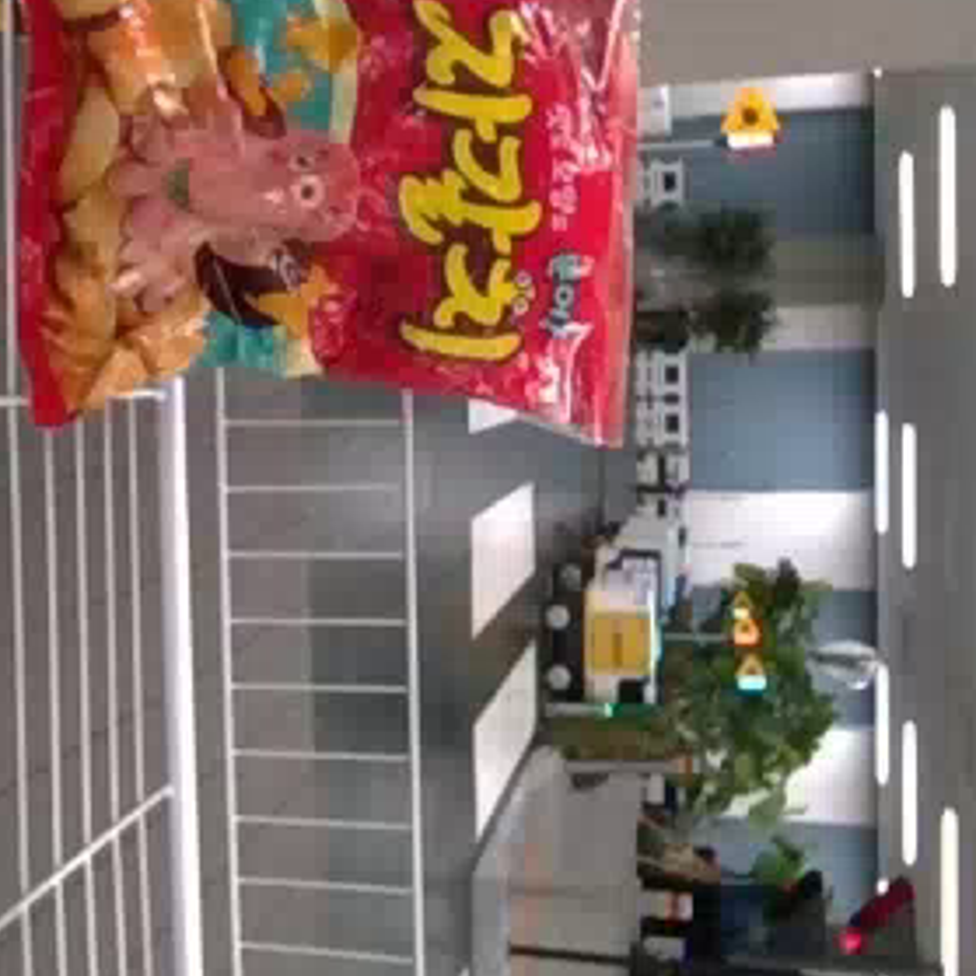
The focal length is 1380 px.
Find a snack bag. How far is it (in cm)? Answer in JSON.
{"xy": [341, 176], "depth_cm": 44.0}
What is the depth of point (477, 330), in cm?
46.6
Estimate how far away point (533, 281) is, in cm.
46.9
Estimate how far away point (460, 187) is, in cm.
45.3
